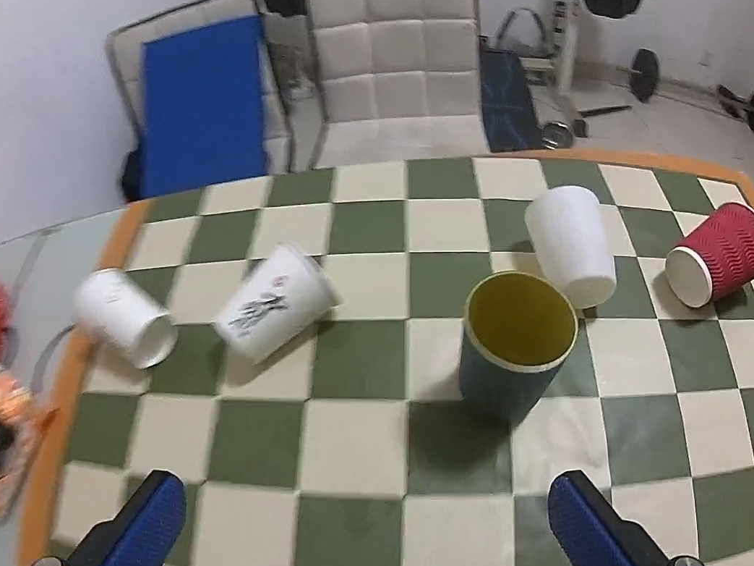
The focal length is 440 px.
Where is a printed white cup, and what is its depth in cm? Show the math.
Position in the image: (275, 310)
Edge pixels: (224, 342), (319, 266)
Size in the image = √((319 - 224)² + (342 - 266)²) = 122 px
Real size ≈ 9.5 cm
Distance = focal length × real size / size in the image = 440 × 9.5 / 122 = 34.3 cm
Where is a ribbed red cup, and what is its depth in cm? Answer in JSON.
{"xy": [718, 260], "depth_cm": 30.5}
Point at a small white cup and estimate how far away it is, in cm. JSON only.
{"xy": [123, 316], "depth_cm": 35.3}
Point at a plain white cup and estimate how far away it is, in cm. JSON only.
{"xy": [571, 244], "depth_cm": 33.1}
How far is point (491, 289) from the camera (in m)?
0.276
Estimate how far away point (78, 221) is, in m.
0.530
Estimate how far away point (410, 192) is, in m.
0.464
